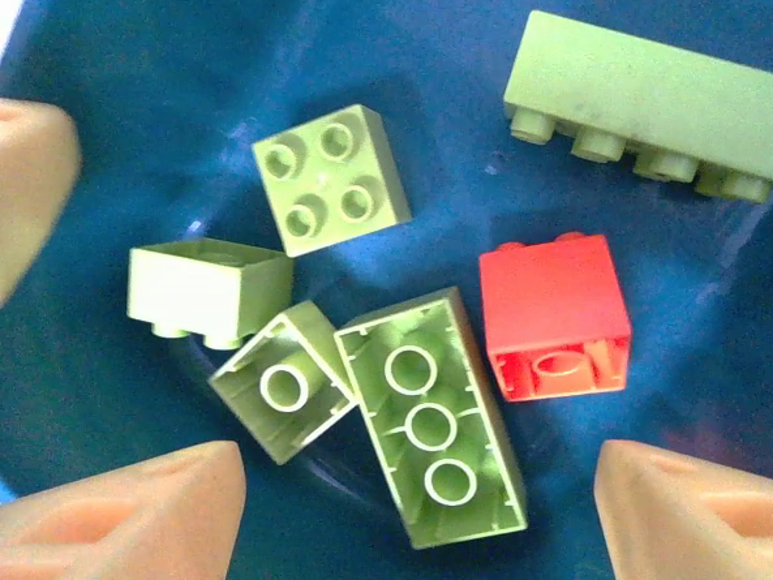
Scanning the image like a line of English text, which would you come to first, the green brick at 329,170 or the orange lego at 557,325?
the green brick
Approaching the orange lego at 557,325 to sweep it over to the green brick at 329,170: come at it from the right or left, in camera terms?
right
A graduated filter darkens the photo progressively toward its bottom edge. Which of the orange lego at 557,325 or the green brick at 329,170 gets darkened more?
the orange lego
